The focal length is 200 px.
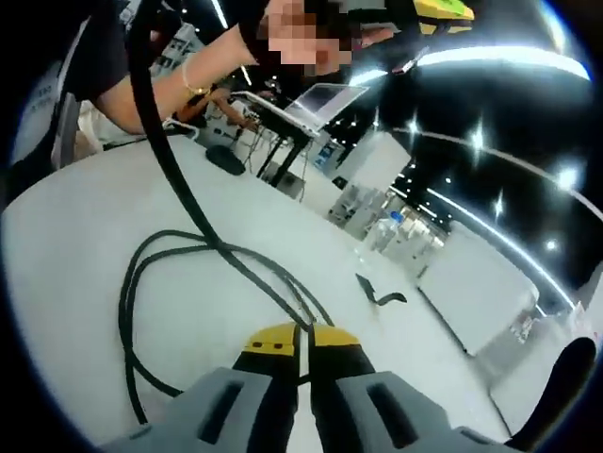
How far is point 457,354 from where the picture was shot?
328mm

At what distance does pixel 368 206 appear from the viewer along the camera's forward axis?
392.8 centimetres

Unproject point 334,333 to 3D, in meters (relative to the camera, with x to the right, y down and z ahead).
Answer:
(0.012, 0.053, 0.089)

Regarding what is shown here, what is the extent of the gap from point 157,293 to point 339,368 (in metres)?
0.116

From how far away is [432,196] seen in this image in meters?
4.407

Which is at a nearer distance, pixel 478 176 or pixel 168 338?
pixel 168 338

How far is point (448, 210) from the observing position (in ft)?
13.946

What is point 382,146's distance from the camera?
14.493 feet

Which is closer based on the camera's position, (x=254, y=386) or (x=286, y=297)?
(x=254, y=386)

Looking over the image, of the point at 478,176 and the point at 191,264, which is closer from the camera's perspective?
the point at 191,264

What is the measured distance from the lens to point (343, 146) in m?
4.966

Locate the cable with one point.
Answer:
(186, 195)

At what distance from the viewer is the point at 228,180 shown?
0.335 metres

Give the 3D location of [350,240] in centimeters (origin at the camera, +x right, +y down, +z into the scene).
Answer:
(11.5, 3.7, 56.4)

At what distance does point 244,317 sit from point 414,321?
1.201 feet

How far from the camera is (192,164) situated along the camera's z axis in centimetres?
28.7

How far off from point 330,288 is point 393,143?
16.814ft

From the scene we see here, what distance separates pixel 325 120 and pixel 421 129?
12.634 feet
